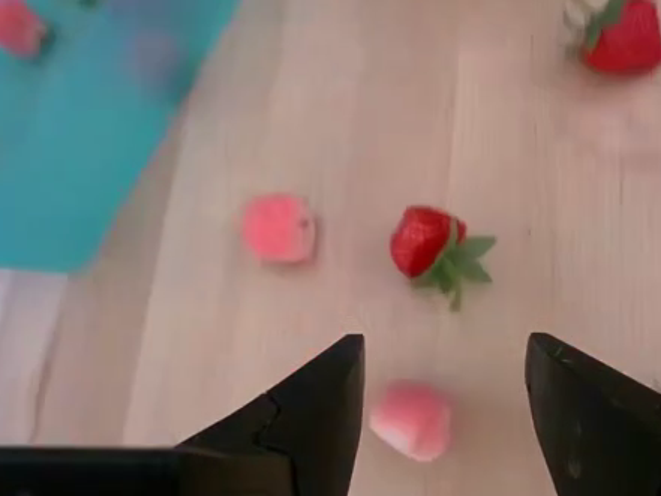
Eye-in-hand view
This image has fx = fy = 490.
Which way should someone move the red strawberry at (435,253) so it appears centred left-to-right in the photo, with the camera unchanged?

Left.

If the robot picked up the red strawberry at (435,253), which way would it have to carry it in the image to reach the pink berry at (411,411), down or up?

Down.

